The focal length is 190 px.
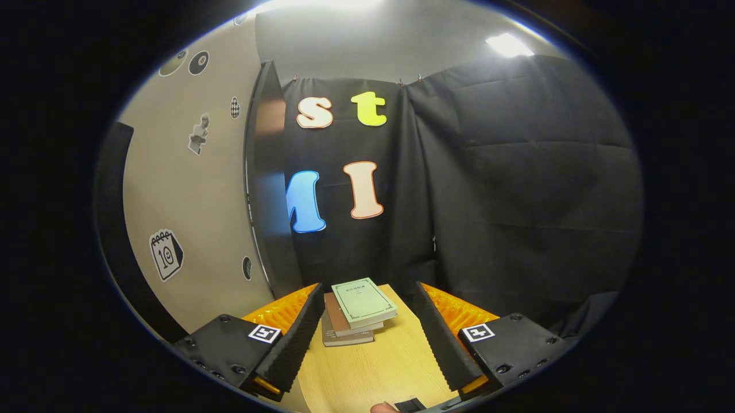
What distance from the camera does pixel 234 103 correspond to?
18.5cm

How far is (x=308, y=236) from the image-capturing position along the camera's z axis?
0.733m

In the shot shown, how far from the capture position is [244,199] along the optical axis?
0.267m

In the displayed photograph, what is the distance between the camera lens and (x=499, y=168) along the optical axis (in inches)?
23.70

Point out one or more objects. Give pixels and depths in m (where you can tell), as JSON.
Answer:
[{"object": "cabinet door", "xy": [189, 189]}, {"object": "light wooden desk", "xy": [367, 367]}, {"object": "black cloth wall", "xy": [517, 189], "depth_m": 0.556}]

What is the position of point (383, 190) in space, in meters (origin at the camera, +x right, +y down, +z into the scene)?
(0.068, -0.106, 0.840)

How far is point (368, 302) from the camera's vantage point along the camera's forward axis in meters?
0.534

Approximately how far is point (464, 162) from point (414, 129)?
33.8 cm

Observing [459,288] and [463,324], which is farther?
[459,288]

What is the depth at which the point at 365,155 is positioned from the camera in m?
0.810

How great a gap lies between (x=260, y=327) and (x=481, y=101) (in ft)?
3.323

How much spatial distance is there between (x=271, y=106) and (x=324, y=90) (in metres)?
0.583

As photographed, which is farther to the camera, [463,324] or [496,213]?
[496,213]

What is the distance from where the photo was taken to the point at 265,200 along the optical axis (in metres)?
0.335

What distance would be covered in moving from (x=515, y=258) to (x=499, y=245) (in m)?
0.112

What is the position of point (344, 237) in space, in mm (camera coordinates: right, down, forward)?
(-107, 131, 787)

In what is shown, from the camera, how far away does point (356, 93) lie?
0.799 metres

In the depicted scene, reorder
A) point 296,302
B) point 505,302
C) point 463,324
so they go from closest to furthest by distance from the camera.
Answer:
point 463,324, point 296,302, point 505,302
